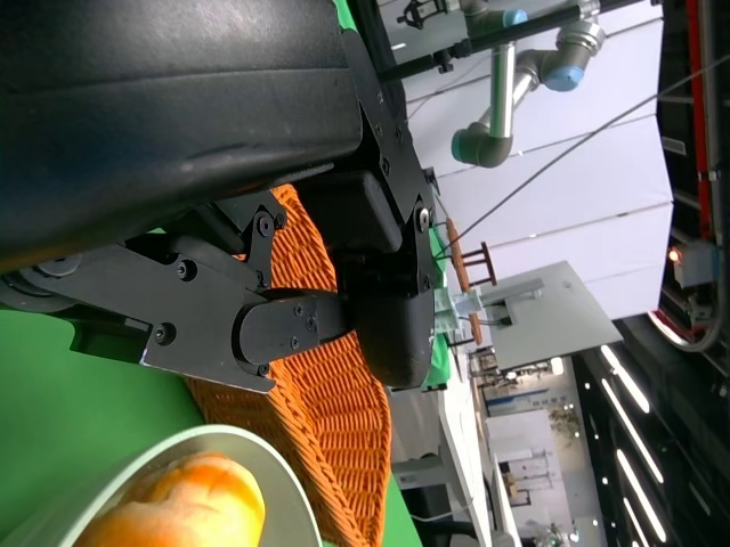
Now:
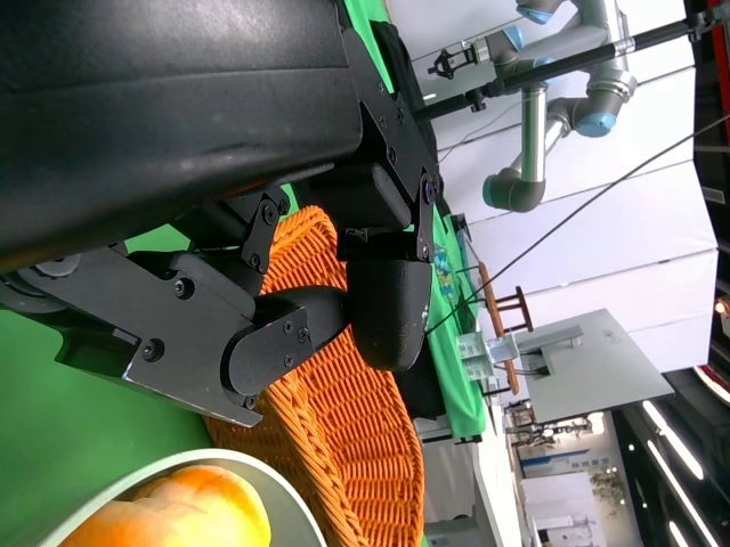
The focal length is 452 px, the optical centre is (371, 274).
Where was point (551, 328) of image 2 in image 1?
[514, 280]
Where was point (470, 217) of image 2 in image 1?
[439, 170]
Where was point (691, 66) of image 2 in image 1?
[659, 18]
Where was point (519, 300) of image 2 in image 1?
[484, 255]
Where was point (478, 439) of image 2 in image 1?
[443, 387]
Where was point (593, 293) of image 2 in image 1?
[556, 245]
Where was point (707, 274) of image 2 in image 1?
[662, 225]
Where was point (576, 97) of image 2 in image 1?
[546, 49]
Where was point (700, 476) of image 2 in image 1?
[647, 410]
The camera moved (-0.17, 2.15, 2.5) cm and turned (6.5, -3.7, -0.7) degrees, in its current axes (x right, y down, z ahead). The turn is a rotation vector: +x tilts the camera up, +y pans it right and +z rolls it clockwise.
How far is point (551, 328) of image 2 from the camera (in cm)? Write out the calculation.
Same point in image 1: (514, 280)
Lens distortion: small
With the camera's turn undone = (514, 280) rotated by (-6.5, 3.7, 0.7) degrees = (548, 334)
Parallax in y = 334 - 328 = 6 px, too small to triangulate
Depth by eye ≈ 148.6 cm
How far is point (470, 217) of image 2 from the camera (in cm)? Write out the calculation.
Same point in image 1: (439, 170)
Lens distortion: small
With the camera's turn undone = (439, 170) rotated by (-6.5, 3.7, 0.7) degrees = (469, 223)
Parallax in y = 223 - 217 = 6 px, too small to triangulate
Depth by eye ≈ 190.3 cm
